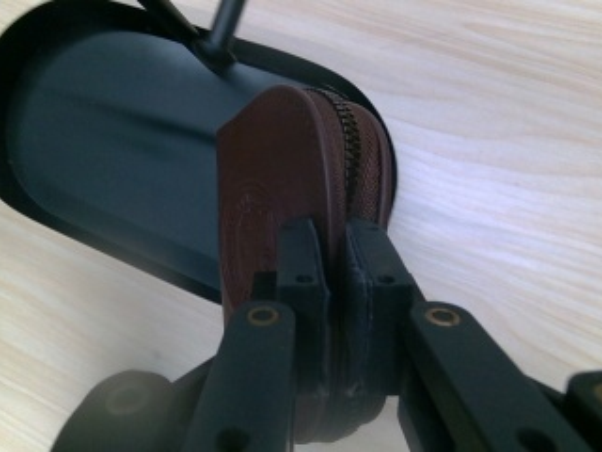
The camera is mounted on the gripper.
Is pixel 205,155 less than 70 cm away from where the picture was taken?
Yes.
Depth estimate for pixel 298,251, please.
~0.090 m.
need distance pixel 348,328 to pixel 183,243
~0.206 m.
